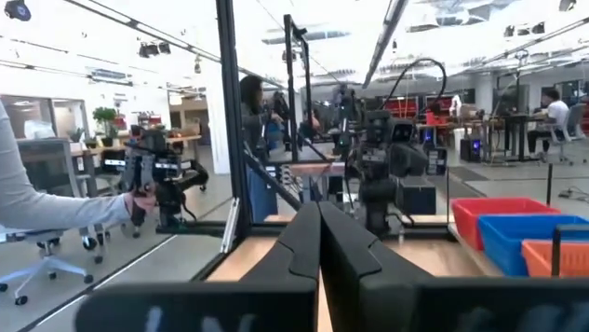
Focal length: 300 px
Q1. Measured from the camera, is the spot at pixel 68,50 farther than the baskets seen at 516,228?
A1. yes

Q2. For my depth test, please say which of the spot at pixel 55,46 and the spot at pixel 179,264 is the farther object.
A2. the spot at pixel 55,46

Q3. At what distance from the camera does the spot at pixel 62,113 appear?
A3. 3.10m

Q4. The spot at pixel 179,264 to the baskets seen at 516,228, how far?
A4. 2.42m

